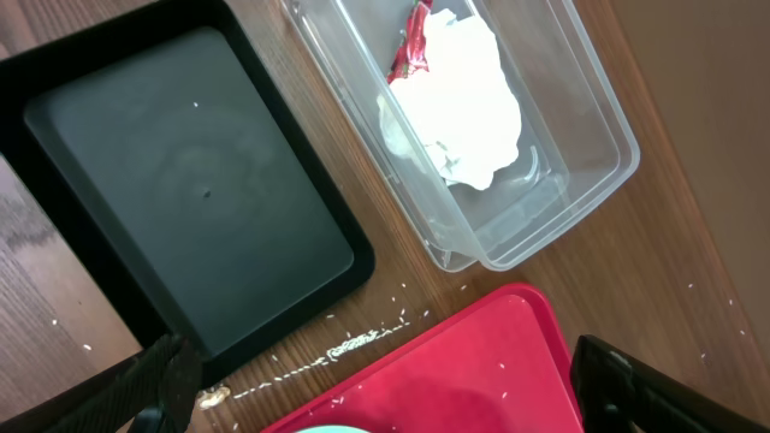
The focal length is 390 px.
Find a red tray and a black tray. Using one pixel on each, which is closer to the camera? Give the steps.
Red tray: at (474, 378), depth ≈ 40.4 cm
Black tray: at (205, 220), depth ≈ 33.1 cm
Compare the depths: 33.1 < 40.4
Answer: black tray
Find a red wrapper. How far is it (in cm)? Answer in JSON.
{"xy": [410, 60], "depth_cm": 36.1}
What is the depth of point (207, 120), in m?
0.332
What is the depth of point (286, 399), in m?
0.352
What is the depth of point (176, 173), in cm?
32.5
